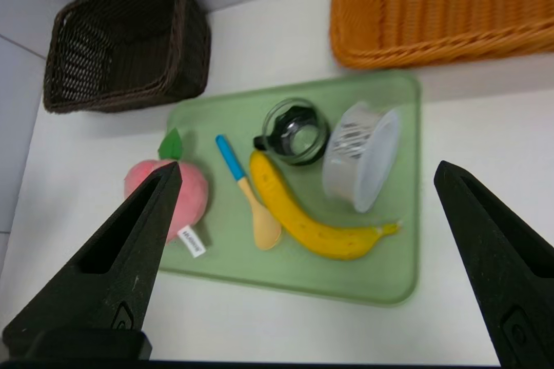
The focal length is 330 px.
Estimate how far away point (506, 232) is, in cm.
8.5
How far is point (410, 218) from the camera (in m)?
0.358
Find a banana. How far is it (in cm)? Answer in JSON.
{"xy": [342, 244], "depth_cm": 35.4}
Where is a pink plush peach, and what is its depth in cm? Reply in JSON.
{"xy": [192, 199], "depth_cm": 42.8}
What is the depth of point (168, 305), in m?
0.482
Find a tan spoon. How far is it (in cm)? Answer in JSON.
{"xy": [267, 227], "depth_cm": 42.5}
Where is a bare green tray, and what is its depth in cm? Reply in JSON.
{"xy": [374, 280], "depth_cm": 36.1}
